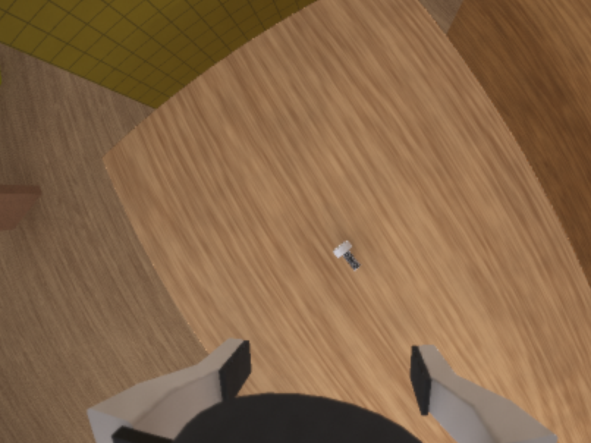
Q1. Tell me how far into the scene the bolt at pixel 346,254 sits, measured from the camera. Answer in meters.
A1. About 0.426 m.

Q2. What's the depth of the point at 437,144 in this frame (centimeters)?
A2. Roughly 41.3 cm.

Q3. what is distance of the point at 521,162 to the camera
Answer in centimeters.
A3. 39.2 cm, roughly.

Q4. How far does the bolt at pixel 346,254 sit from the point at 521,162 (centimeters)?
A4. About 25.6 cm, straight-line.

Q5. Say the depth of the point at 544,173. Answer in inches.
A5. Maybe 30.9 in.

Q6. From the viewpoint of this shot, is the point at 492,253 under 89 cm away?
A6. yes

